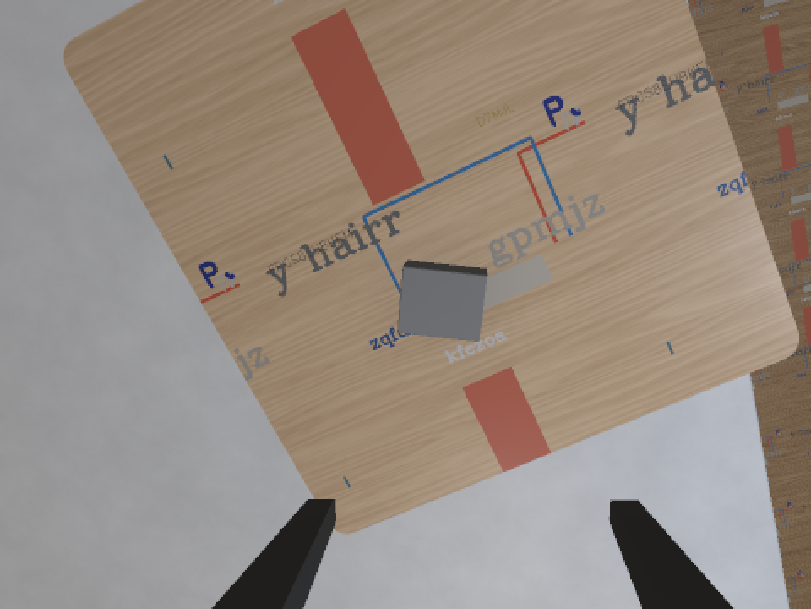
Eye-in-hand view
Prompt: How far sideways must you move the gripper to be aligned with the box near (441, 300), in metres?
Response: 0.022 metres left

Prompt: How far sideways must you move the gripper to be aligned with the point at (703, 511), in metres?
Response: 0.199 metres right

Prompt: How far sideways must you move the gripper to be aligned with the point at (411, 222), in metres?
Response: 0.046 metres left

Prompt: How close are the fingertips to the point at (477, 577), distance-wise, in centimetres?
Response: 42.4 centimetres

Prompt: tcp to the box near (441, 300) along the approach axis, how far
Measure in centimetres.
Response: 28.7 centimetres

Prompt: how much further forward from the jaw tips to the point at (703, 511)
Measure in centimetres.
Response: 32.2 centimetres

